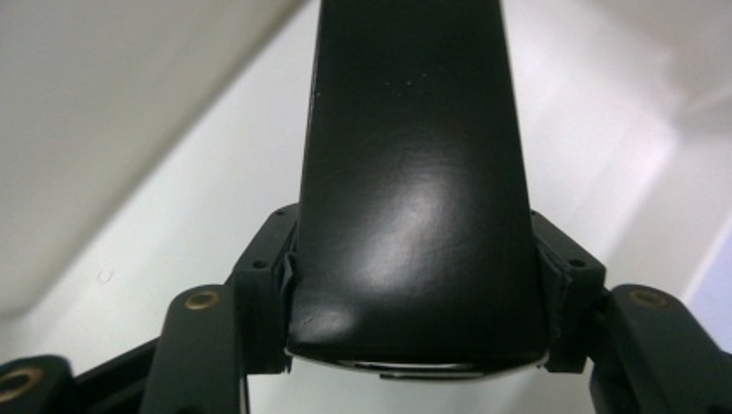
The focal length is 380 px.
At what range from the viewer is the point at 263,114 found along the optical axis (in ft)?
0.54

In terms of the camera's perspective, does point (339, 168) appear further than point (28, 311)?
No

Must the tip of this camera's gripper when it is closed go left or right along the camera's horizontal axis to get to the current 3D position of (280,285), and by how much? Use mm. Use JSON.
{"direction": "left", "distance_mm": 27}

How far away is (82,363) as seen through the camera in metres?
0.15

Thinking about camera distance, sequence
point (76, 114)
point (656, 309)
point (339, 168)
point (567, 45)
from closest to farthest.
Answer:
1. point (656, 309)
2. point (339, 168)
3. point (76, 114)
4. point (567, 45)

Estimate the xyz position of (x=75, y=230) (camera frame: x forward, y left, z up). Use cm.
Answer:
(15.2, 11.9, -0.9)

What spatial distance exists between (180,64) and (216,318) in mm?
121

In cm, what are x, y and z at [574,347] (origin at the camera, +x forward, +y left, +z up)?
(7.6, -4.2, -2.9)

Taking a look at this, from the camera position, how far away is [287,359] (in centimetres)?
7.9

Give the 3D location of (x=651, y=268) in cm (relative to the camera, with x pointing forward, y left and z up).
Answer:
(15.4, -11.8, -2.5)

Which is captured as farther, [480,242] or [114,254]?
[114,254]

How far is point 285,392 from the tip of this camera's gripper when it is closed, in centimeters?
8.3

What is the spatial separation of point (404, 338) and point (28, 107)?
0.13 metres

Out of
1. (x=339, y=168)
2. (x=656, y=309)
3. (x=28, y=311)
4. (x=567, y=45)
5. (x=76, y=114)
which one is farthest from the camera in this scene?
(x=567, y=45)

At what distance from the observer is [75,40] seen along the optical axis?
4.35 inches

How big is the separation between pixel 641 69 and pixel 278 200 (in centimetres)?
17.2

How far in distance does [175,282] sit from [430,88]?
0.416 feet

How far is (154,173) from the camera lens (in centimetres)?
16.2

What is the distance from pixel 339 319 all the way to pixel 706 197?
6.89 inches

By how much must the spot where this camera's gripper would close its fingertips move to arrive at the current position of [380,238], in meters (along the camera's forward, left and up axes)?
(-0.032, 0.006, 0.001)

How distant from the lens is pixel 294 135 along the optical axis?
16.4cm

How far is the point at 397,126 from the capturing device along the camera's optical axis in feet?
0.30

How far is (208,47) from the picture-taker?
15.2cm

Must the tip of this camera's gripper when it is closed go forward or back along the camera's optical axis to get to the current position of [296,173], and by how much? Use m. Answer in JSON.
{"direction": "forward", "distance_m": 0.048}

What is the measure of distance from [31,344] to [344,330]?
151 mm

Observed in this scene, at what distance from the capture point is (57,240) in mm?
149

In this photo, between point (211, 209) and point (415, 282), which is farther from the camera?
point (211, 209)
